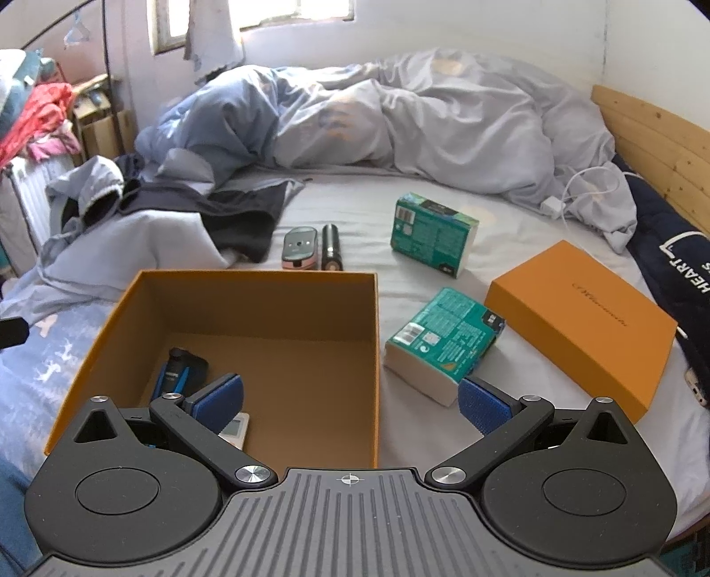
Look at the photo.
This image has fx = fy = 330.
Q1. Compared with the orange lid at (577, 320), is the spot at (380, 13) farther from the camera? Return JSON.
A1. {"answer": true}

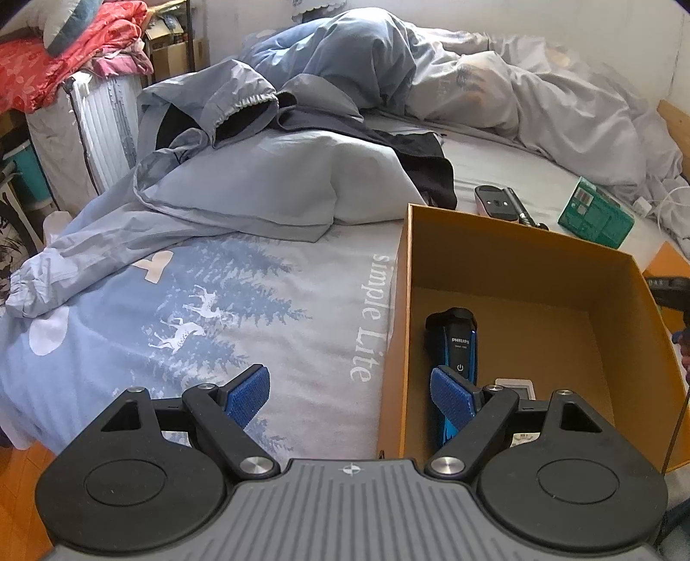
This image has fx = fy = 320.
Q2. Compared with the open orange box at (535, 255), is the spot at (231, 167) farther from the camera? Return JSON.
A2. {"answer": true}

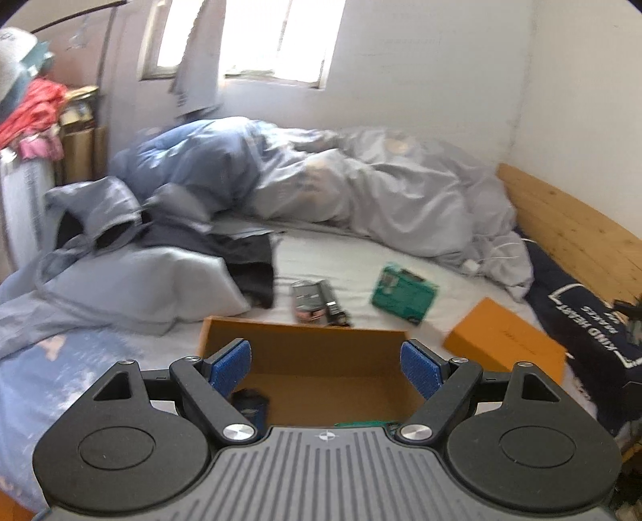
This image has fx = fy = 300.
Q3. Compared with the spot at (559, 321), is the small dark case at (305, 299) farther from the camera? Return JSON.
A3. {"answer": false}

